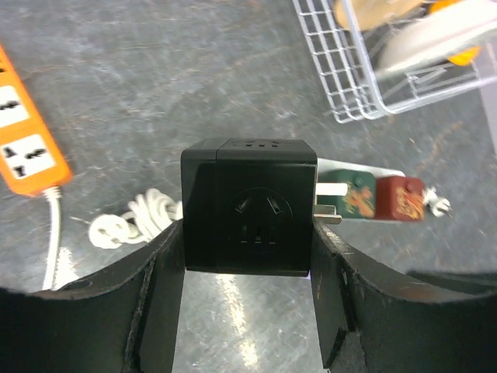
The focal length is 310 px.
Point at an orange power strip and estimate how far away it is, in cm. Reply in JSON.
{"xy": [33, 165], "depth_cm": 28.0}
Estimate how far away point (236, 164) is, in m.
0.13
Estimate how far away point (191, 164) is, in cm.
12.9
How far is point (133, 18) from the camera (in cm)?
35.8
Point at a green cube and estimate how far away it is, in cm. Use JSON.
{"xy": [358, 205], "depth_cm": 35.0}
